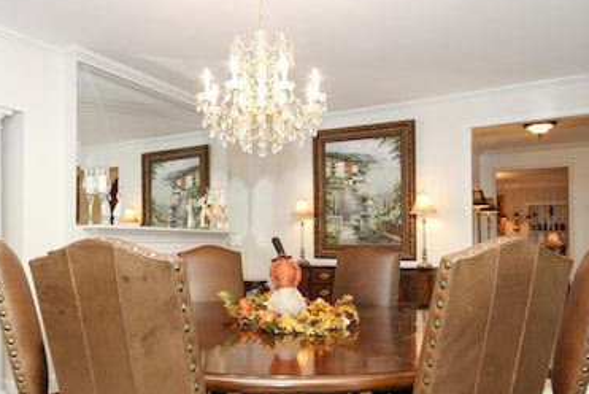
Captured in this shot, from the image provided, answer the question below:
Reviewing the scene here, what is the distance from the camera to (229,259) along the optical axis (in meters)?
3.36

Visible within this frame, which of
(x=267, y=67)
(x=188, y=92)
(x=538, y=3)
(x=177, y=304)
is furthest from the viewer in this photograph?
(x=188, y=92)

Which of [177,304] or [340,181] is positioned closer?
[177,304]

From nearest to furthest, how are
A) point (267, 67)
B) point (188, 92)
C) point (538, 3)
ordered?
point (267, 67)
point (538, 3)
point (188, 92)

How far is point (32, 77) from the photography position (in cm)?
354

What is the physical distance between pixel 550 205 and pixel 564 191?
359mm

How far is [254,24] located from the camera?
11.1ft

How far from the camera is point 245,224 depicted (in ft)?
18.8

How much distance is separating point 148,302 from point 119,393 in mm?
275

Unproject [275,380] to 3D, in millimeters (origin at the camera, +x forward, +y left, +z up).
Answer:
(1348, 52, -491)

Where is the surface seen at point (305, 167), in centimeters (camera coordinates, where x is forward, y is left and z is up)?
(563, -11, 30)

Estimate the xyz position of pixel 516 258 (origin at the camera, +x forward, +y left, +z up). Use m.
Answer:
(1.29, -0.54, -0.15)

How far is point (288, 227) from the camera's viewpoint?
5.64m

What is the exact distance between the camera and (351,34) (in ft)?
11.6

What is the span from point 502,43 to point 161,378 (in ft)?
11.3

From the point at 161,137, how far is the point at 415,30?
252cm

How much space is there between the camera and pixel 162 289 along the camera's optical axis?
1.16 m

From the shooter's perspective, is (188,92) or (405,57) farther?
(188,92)

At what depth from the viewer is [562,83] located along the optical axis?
4.57m

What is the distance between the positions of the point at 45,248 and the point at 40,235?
92mm

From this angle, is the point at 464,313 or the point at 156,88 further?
the point at 156,88

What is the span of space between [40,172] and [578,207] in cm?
687

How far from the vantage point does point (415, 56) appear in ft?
13.0
